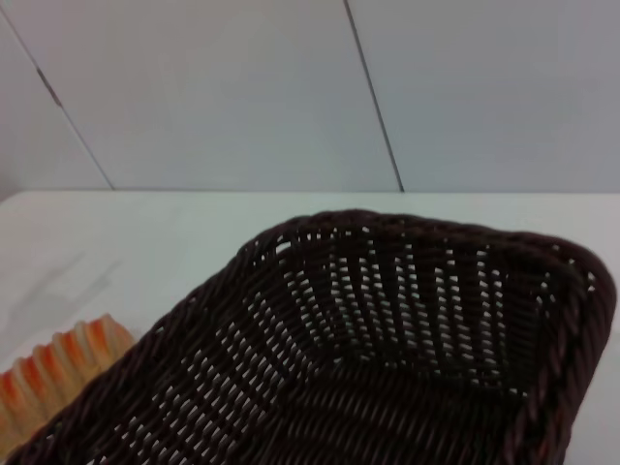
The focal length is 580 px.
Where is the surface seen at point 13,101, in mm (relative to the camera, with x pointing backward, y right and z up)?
(-693, -355, 155)

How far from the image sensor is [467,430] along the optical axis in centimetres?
29.8

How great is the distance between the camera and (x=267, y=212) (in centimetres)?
53.7

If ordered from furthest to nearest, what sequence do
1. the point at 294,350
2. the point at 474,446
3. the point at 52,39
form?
the point at 52,39 > the point at 294,350 > the point at 474,446

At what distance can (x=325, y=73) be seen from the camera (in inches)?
17.65

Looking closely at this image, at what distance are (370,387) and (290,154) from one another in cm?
24.8

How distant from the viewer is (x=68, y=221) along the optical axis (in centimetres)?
68.7

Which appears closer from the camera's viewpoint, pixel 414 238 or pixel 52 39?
pixel 414 238

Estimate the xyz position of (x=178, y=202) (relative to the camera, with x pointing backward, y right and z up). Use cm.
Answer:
(-62.1, -14.6, 3.3)

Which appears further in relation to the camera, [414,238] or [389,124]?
[389,124]

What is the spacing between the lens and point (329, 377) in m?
0.355

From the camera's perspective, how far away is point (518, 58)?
369 millimetres

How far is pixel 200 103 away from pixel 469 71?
250 mm

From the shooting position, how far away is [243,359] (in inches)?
13.29

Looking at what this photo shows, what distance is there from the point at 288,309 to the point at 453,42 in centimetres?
20.3

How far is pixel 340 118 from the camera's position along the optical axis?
47.0cm

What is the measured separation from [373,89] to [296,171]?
0.122 m

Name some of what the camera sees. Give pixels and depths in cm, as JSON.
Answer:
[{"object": "pale panelled wall", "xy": [242, 87], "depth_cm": 49.4}]
